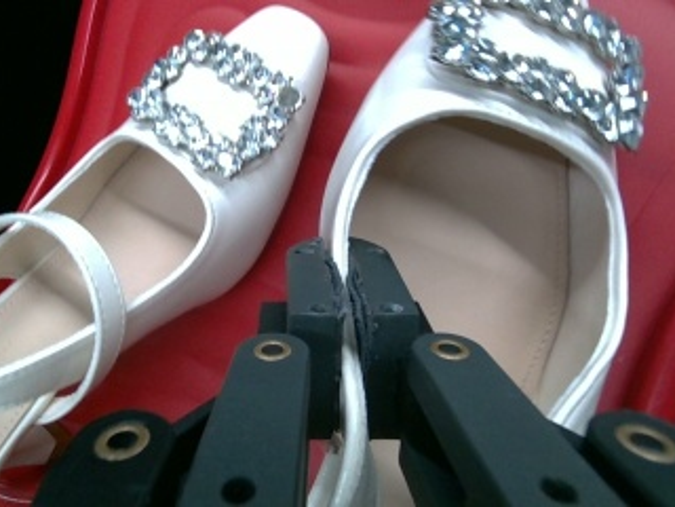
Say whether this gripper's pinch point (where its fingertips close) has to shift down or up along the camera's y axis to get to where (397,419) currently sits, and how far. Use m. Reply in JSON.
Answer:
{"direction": "down", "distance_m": 0.023}

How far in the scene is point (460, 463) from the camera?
0.188ft

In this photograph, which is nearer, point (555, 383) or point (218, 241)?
point (555, 383)

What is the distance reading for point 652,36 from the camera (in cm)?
14.5

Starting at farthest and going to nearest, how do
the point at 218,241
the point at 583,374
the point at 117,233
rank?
the point at 117,233 > the point at 218,241 > the point at 583,374

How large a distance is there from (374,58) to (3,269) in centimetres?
15.5

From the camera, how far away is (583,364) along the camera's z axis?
0.115m

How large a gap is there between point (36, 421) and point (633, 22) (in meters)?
0.226

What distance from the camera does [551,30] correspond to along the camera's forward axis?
0.110 meters

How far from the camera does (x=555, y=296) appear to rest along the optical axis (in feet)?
0.453

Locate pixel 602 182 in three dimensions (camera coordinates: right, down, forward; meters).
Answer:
(0.059, -0.016, 0.107)

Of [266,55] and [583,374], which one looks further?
[266,55]

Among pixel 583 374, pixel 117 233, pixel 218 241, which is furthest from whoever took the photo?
pixel 117 233

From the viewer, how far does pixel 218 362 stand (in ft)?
0.593

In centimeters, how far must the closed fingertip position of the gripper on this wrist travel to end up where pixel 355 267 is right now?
1.1

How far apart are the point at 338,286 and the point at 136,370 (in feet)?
0.449

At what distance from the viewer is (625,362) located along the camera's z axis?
0.428 feet

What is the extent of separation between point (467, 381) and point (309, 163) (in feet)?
0.405

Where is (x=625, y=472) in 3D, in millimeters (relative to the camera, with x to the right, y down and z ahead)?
(32, 25, 55)

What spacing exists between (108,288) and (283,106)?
0.076 metres

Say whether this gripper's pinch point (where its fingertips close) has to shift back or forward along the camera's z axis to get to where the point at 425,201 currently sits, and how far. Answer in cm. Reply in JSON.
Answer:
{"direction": "forward", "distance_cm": 4.5}

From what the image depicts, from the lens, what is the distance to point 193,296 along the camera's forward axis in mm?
152

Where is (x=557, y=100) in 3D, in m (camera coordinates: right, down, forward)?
(0.047, -0.033, 0.102)

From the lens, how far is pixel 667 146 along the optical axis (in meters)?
0.143

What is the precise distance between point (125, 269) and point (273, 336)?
0.114 m

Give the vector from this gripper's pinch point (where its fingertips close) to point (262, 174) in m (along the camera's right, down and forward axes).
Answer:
(-0.023, -0.032, 0.035)

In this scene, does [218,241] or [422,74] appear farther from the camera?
[218,241]
